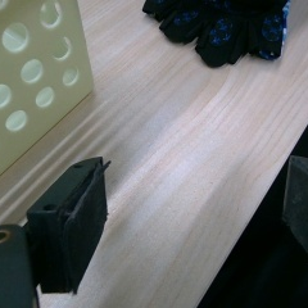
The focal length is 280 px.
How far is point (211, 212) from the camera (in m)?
0.12
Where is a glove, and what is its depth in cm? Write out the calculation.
Position in the image: (223, 25)
Edge pixels: (164, 33), (285, 33)
Size in pixels = 285 - 164 = 121 px
Real size ≈ 7.0 cm
Distance from the camera = focal length * real size / size in pixels = 280 * 7.0 / 121 = 16.2 cm
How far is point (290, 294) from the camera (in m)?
0.20
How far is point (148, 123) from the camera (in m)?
0.14
